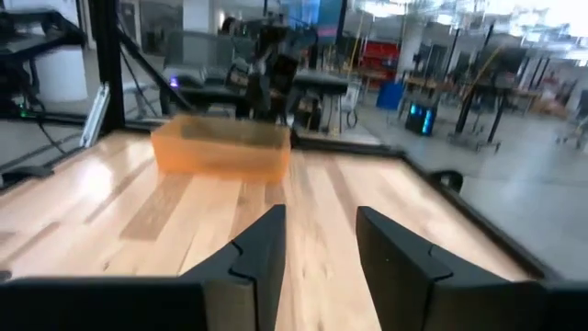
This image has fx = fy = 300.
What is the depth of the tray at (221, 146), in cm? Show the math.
Actual span ≈ 24.7 cm
Opposite edges: (151, 140), (289, 155)
Span in pixels = √((289 - 151)² + (155 - 140)²) = 139 px
Depth = focal length × actual span / span in pixels = 300 × 24.7 / 139 = 53.3 cm
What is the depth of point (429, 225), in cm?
49.2
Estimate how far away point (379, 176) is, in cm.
67.0
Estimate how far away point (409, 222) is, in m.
0.490
